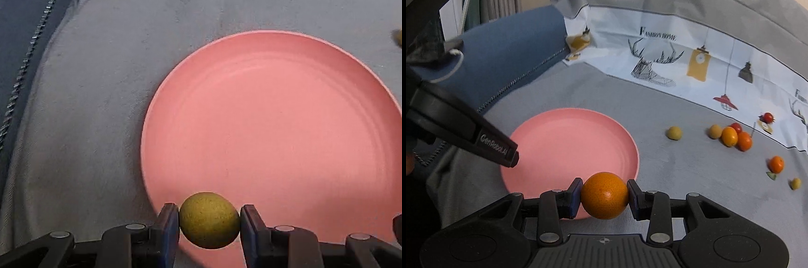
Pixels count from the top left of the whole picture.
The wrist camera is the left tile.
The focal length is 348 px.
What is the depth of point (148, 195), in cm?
21.3
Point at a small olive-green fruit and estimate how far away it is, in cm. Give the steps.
Position in the image: (210, 220)
Endpoints: (209, 192), (211, 249)
Apparent size = √((211 − 209)² + (249 − 192)²) = 57 px
True size ≈ 2.3 cm
Depth = focal length × true size ÷ apparent size = 348 × 2.3 ÷ 57 = 14.0 cm
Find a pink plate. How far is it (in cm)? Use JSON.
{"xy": [279, 115], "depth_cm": 26.0}
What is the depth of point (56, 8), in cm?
28.7
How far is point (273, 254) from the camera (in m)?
0.097
